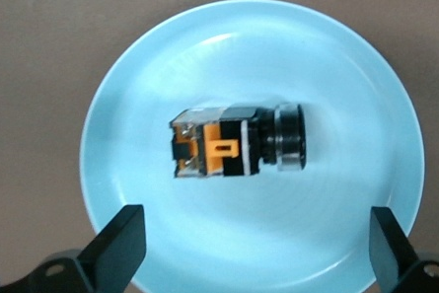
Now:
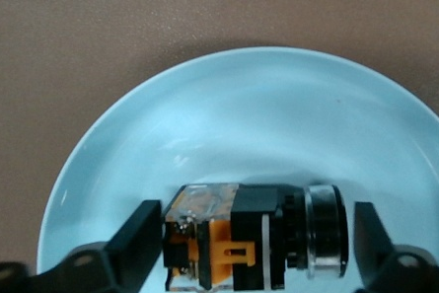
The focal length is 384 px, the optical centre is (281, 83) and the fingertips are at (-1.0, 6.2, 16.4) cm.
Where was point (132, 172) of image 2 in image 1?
[147, 100]
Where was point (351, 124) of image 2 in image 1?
[313, 60]
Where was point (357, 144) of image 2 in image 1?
[318, 75]
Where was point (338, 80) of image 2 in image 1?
[302, 25]
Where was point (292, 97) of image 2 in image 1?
[267, 39]
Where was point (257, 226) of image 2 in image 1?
[238, 128]
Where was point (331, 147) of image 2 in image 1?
[298, 78]
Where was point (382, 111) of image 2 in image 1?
[337, 50]
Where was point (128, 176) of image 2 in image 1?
[145, 103]
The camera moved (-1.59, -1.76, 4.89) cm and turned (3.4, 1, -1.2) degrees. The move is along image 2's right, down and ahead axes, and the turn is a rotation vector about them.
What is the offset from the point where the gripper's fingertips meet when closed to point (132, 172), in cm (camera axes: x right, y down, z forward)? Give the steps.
Match in image 1: (147, 100)
Lens distortion: small
Without the rotation = (147, 100) rotated by (-3.4, -1, 1.2) degrees = (138, 120)
Parallax in y = 120 - 172 = -52 px
Pixels from centre = 120 - 83 = 37 px
Depth = (focal length · move down - pixels from centre · move ahead) / parallax = (384 · (-1.76) - 37 · 4.89) / (-52) = (-675.84 - 180.93) / (-52) = -856.77 / (-52) = 16.5 cm
Right of the camera = (x - centre x) · depth / focal length = (132 - 281) · 16.5 / 384 = -6.4 cm
Down from the camera = (y - centre y) · depth / focal length = (172 - 83) · 16.5 / 384 = 3.8 cm
From the fingertips = (right, down, depth) - fingertips = (-6.4, 3.8, 16.5) - (-1.0, 6.2, 16.4) = (-5.4, -2.4, 0.1) cm
Between the fingers? no
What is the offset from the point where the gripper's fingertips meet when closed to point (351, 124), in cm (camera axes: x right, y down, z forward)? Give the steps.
Match in image 1: (313, 60)
Lens distortion: small
Without the rotation = (313, 60) rotated by (-3.4, -1, 1.2) degrees = (306, 83)
Parallax in x = 306 - 351 = -45 px
Pixels from centre = 306 - 281 = 25 px
Depth = (focal length · move right - pixels from centre · move ahead) / parallax = (384 · (-1.59) - 25 · 4.89) / (-45) = (-610.56 - 122.25) / (-45) = -732.81 / (-45) = 16.3 cm
Right of the camera = (x - centre x) · depth / focal length = (351 - 281) · 16.3 / 384 = 3.0 cm
Down from the camera = (y - centre y) · depth / focal length = (124 - 83) · 16.3 / 384 = 1.7 cm
From the fingertips = (right, down, depth) - fingertips = (3.0, 1.7, 16.3) - (-1.0, 6.2, 16.4) = (4.0, -4.5, -0.1) cm
Between the fingers? no
